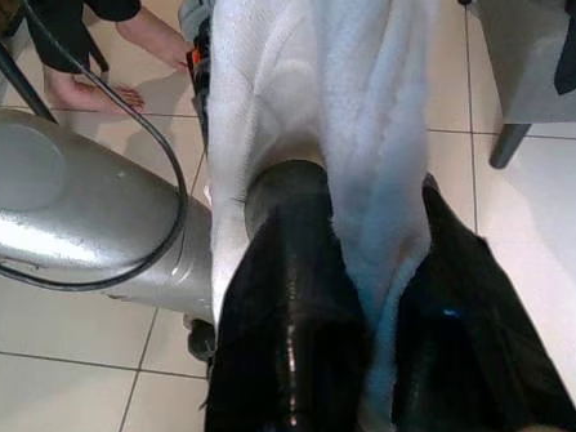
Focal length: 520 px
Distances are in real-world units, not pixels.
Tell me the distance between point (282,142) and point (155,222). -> 0.238 metres
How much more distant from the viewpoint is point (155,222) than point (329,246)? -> 0.265 metres
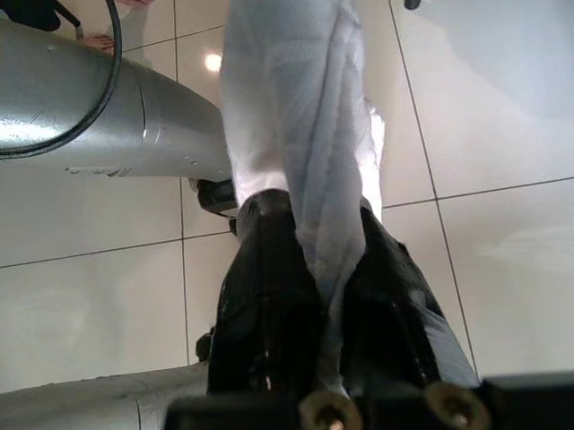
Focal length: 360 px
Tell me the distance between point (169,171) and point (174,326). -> 0.546 metres
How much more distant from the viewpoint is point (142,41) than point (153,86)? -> 0.677 metres
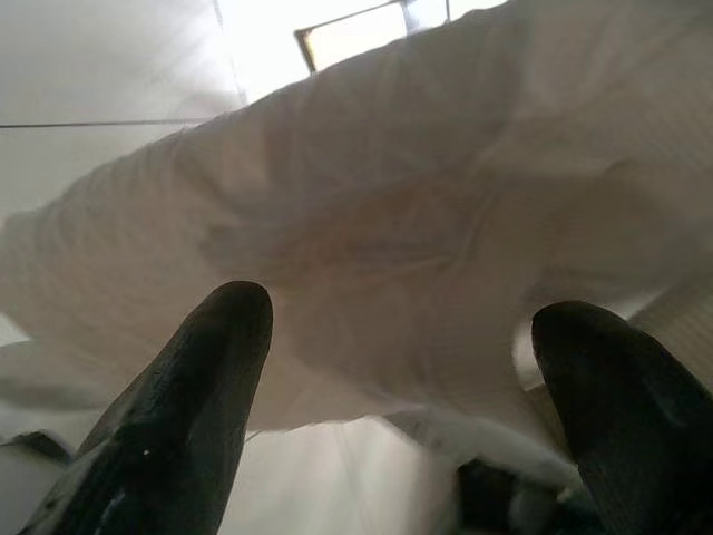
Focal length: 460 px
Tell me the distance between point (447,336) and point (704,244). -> 0.056 metres
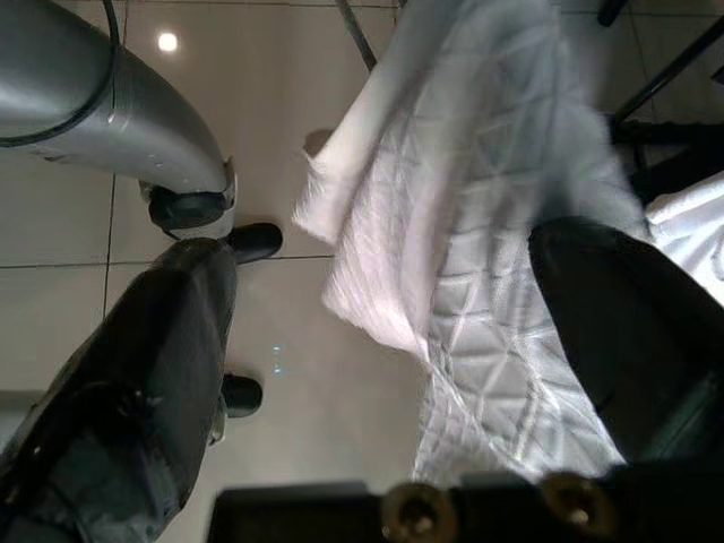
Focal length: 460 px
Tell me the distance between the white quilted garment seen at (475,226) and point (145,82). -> 0.280 metres
